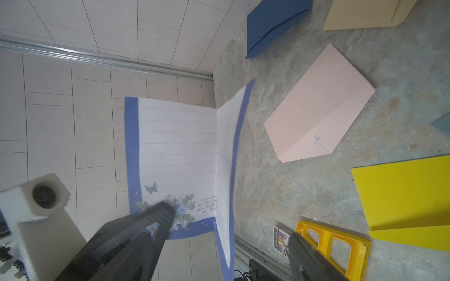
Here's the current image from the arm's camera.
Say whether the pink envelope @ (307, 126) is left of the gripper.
No
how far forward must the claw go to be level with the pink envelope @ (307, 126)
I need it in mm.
279 millimetres
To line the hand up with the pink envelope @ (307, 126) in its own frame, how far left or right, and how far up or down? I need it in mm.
Right by 199 millimetres / down by 28 millimetres
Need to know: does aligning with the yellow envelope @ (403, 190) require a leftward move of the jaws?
No
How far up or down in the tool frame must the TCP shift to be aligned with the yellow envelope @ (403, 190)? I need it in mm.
Down by 65 millimetres
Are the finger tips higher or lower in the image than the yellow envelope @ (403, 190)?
Lower
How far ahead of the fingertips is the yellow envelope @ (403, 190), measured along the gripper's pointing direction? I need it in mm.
120 millimetres
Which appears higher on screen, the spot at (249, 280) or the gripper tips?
The gripper tips
